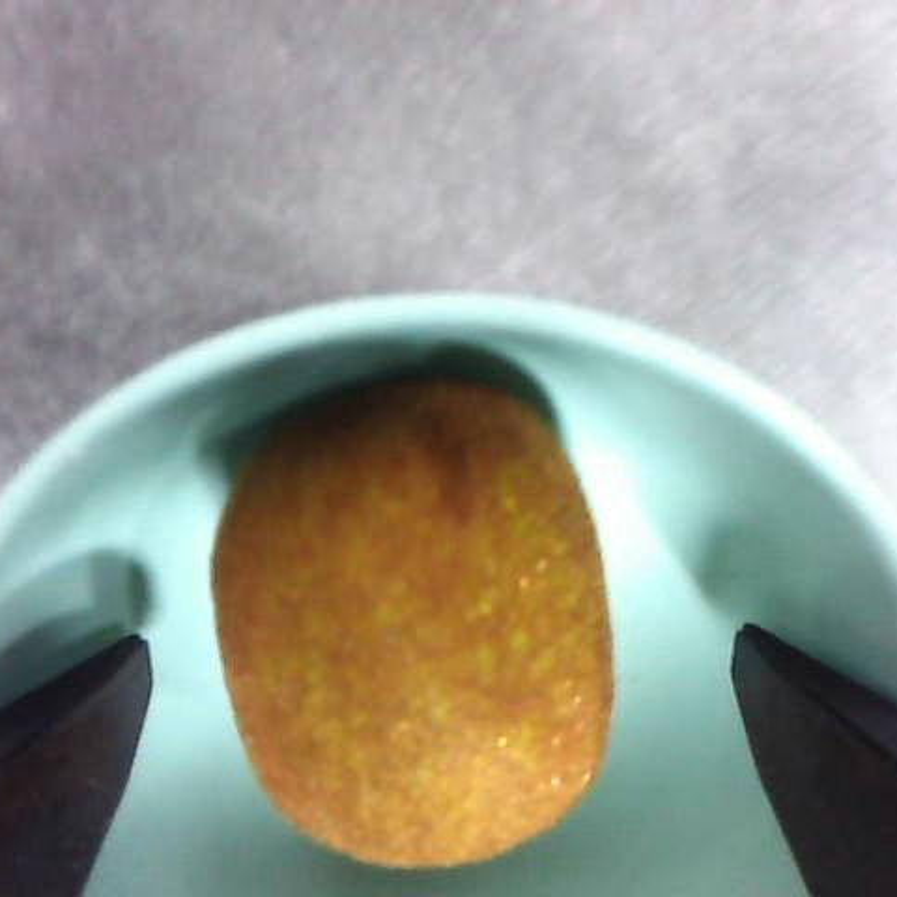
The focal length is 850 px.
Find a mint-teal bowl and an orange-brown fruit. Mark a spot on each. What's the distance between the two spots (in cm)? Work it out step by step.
Mint-teal bowl: pixel (768, 428), depth ~ 12.1 cm
Orange-brown fruit: pixel (412, 617), depth ~ 10.3 cm
Offset in the image plane ~ 5.5 cm
Depth offset = 12.1 - 10.3 = 1.8 cm
Straight-line distance = sqrt(offset in the image plane**2 + depth offset**2) = sqrt(5.5**2 + 1.8**2) = 5.8 cm
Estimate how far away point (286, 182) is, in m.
0.134
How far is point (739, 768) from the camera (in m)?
0.131
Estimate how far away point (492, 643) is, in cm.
10.5
